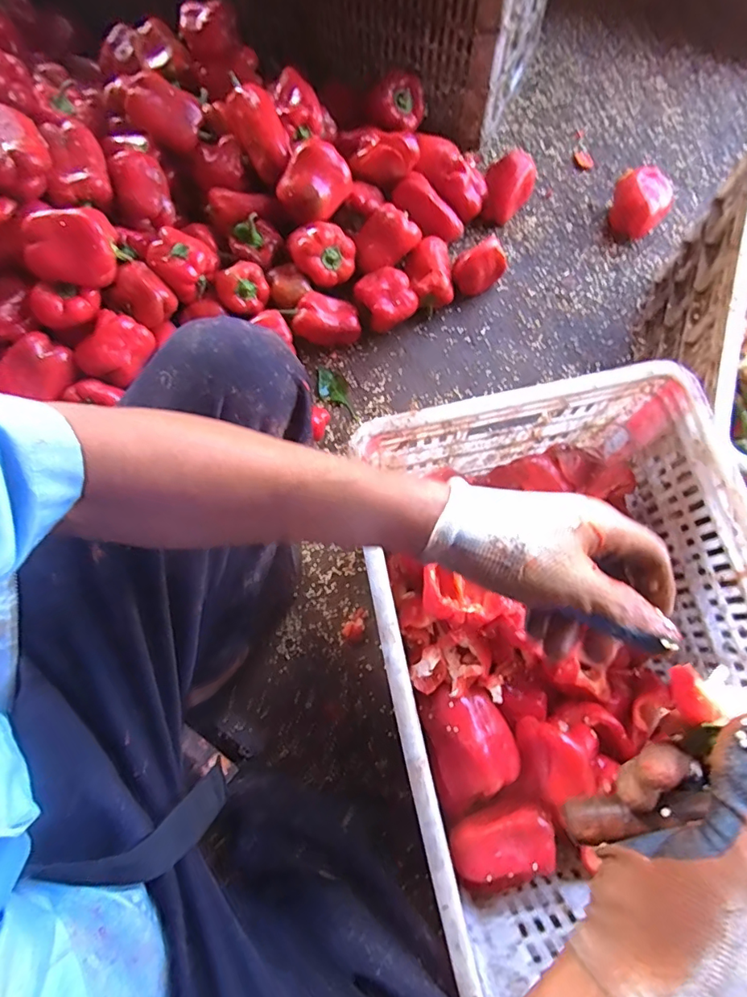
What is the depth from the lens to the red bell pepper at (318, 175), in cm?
78.9
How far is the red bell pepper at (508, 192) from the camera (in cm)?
87.1
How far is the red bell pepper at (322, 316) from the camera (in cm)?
80.6
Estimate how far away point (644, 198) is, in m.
0.822
